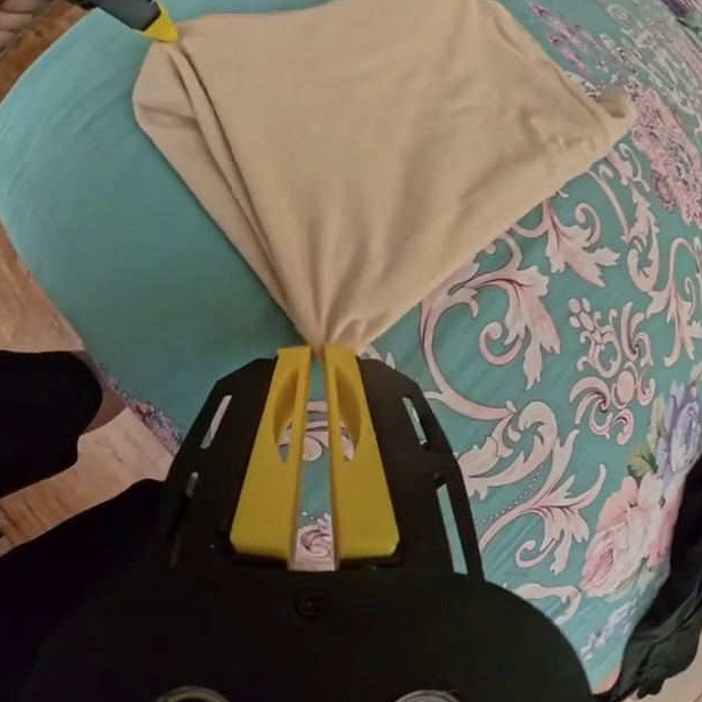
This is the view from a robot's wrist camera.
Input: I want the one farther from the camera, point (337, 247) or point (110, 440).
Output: Point (110, 440) sits farther back.
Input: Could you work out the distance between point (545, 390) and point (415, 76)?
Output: Approximately 242 mm.
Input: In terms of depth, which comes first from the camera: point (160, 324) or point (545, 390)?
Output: Point (160, 324), it seems.
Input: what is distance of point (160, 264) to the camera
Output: About 171 mm from the camera.
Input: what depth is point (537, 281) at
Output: Roughly 207 mm.
